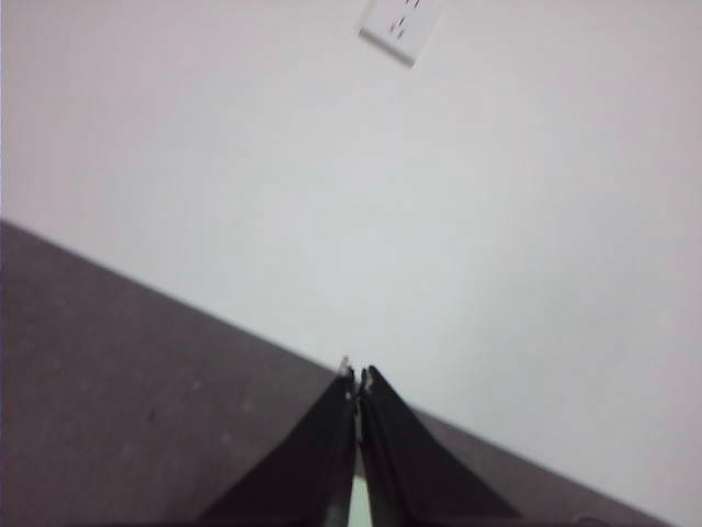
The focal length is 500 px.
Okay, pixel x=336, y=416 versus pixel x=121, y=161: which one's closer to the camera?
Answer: Pixel x=336, y=416.
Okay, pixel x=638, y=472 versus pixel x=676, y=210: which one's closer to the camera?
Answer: Pixel x=676, y=210.
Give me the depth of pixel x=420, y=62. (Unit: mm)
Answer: 712mm.
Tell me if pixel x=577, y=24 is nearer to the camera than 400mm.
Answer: No.
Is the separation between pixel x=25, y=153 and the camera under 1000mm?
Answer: Yes.
